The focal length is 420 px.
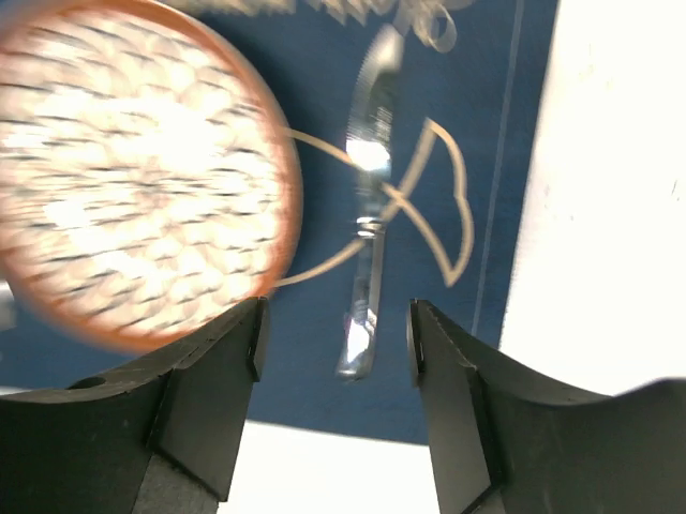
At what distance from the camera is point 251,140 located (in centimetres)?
25.0

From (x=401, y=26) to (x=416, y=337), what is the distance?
18.2 cm

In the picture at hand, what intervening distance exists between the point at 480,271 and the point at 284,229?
12.6 cm

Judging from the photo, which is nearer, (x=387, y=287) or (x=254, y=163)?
(x=254, y=163)

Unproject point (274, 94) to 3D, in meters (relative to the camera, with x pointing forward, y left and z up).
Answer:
(0.254, 0.047, 0.096)

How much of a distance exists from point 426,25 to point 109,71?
0.615 feet

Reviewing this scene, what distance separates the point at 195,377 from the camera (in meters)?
0.090

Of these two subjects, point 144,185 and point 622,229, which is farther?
point 144,185

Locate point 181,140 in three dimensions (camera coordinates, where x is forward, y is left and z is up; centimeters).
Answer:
(26.2, 10.7, 7.1)

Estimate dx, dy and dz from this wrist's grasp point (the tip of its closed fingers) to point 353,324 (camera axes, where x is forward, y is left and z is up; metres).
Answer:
(0.141, -0.006, -0.030)

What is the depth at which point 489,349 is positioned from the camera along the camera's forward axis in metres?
0.097

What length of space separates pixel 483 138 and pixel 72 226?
0.276m

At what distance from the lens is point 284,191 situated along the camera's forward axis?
0.790 feet

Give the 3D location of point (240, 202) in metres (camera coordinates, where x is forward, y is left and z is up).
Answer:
(0.267, 0.071, 0.032)

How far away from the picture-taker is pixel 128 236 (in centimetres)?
28.5

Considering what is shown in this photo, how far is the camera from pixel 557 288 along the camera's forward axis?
26.7cm

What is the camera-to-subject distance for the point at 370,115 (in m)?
0.250

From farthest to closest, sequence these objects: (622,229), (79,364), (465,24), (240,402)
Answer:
(79,364)
(622,229)
(465,24)
(240,402)

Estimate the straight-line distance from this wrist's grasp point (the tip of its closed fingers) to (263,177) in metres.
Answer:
0.134

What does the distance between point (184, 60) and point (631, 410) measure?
26.3 centimetres

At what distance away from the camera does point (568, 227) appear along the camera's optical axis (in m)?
0.255

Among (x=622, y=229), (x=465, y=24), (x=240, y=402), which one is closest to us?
(x=240, y=402)

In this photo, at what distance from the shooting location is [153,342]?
27.6cm

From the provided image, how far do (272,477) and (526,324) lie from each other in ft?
0.770

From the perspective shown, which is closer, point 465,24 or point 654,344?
point 465,24

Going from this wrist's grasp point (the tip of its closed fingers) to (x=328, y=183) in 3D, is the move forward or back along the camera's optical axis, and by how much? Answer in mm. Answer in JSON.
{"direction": "forward", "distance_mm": 116}

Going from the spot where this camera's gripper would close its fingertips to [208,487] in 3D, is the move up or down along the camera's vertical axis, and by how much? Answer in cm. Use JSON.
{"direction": "down", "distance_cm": 3.6}
